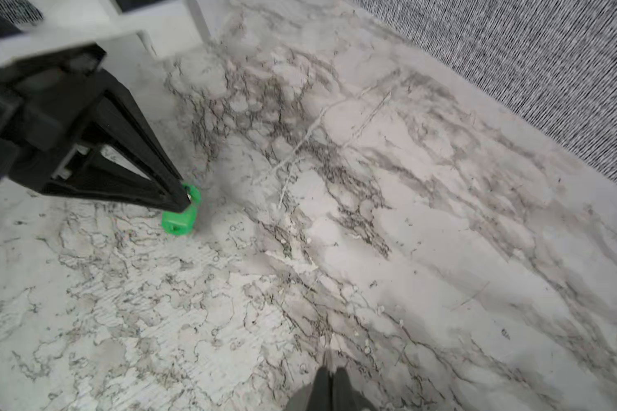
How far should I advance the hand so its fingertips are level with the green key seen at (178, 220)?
About 131 mm.
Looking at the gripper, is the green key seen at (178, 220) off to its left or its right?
Left.
